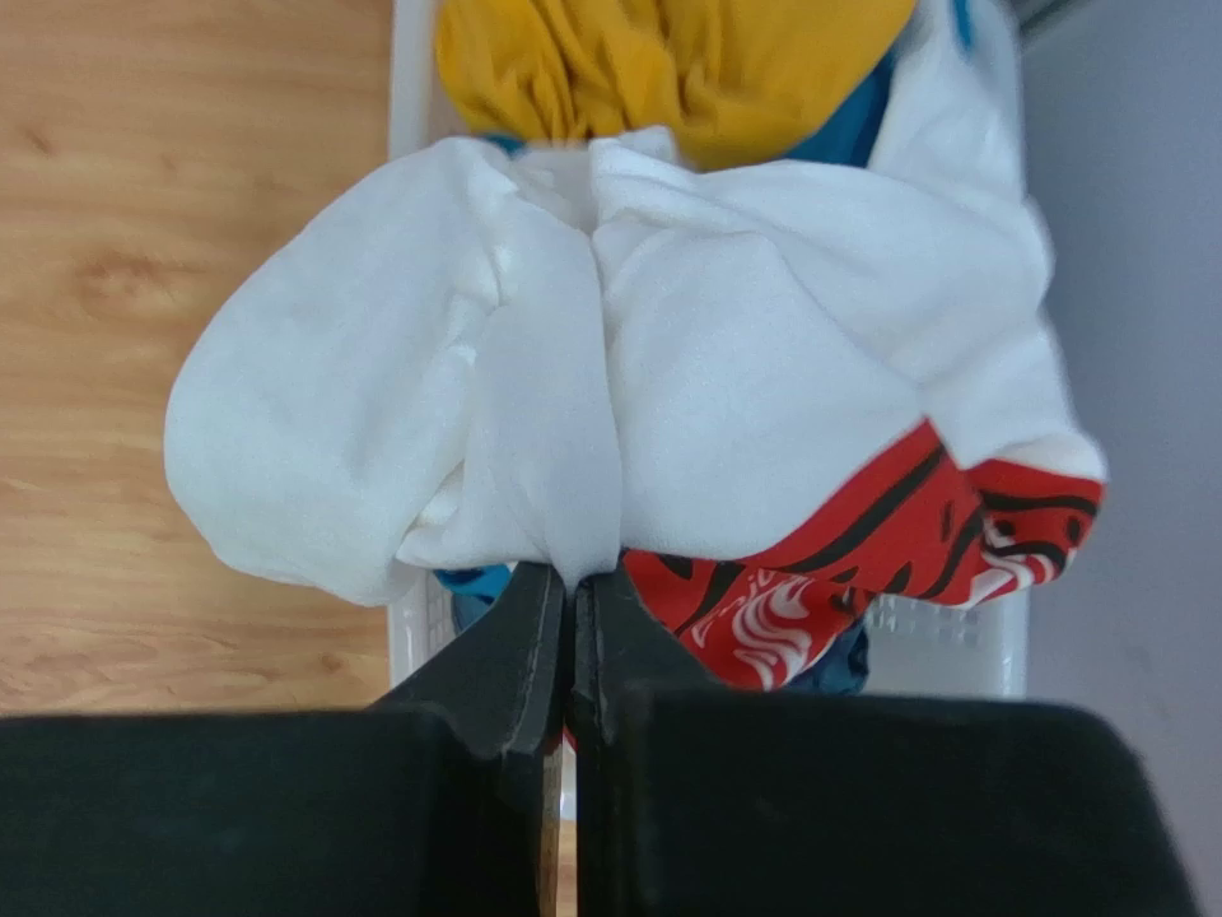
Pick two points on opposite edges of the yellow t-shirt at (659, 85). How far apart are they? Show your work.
Actual size ≈ 15.9 cm
Edges: (442, 85), (889, 85)
Size in the image = 889 - 442 = 447 px
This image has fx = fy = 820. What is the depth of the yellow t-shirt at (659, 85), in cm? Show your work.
Depth = focal length * actual size / size in the image = 820 * 15.9 / 447 = 29.2 cm
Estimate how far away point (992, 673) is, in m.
0.352
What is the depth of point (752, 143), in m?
0.262
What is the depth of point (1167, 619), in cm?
32.4
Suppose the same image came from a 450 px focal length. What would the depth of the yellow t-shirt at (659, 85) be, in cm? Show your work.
Depth = focal length * actual size / size in the image = 450 * 15.9 / 447 = 16.0 cm
